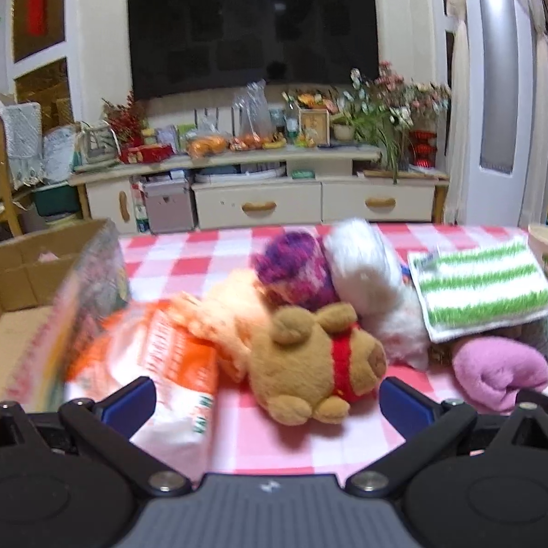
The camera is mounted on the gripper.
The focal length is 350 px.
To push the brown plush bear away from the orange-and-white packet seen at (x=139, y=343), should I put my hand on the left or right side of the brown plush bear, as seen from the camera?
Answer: left
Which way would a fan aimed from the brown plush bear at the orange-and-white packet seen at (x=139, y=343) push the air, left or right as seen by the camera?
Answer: left
